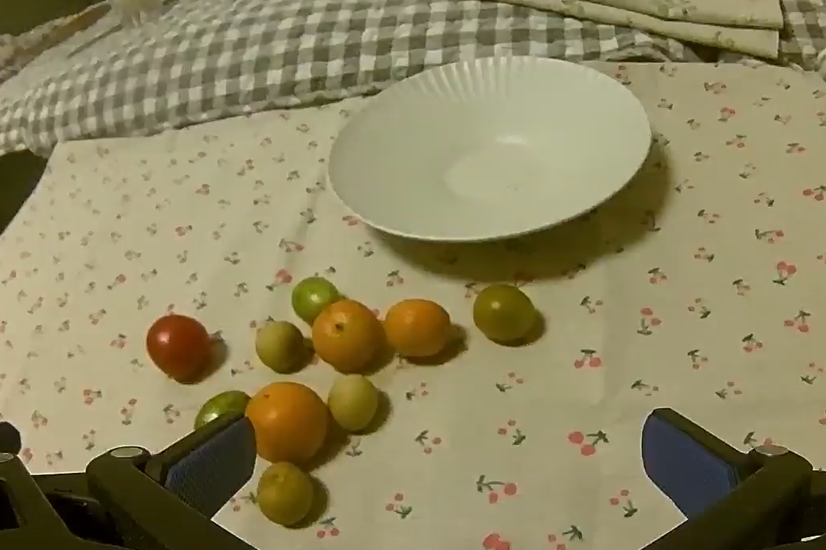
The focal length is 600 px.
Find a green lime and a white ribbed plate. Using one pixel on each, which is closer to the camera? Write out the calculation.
Green lime: at (314, 294), depth ≈ 33.4 cm
White ribbed plate: at (495, 147), depth ≈ 43.1 cm
Compare the depths: 33.4 < 43.1
Closer: green lime
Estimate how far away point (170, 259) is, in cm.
41.7
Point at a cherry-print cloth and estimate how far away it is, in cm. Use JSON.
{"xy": [752, 287], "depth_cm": 30.1}
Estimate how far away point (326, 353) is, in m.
0.31
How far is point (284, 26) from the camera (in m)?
0.54
